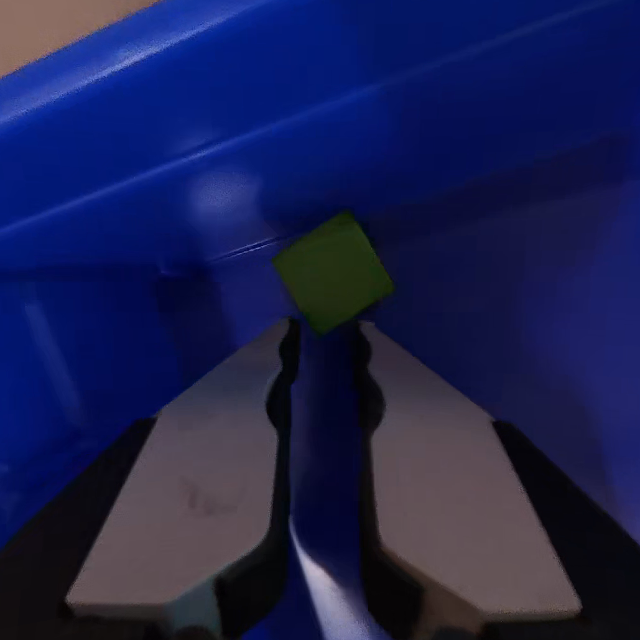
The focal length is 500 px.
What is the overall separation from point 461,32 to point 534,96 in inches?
1.46

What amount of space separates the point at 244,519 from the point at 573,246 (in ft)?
0.412

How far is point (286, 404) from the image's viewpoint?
111mm

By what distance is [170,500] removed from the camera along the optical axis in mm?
76

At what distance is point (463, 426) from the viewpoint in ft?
0.298

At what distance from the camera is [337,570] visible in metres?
0.169

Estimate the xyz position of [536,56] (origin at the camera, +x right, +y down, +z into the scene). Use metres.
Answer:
(0.035, -0.042, 0.085)

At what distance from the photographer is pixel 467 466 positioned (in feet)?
0.269

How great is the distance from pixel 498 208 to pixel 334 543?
122 mm

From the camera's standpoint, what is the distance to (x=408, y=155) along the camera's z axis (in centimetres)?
11.5

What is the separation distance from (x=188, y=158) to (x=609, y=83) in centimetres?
8.6

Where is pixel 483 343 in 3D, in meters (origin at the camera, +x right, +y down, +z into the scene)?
(0.051, 0.009, 0.155)

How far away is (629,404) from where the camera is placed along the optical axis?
0.150 m

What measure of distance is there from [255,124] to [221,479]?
0.056 m

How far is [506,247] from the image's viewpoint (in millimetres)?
152

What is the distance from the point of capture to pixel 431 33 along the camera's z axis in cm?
7.1

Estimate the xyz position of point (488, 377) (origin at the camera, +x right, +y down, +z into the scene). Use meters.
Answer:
(0.054, 0.019, 0.156)
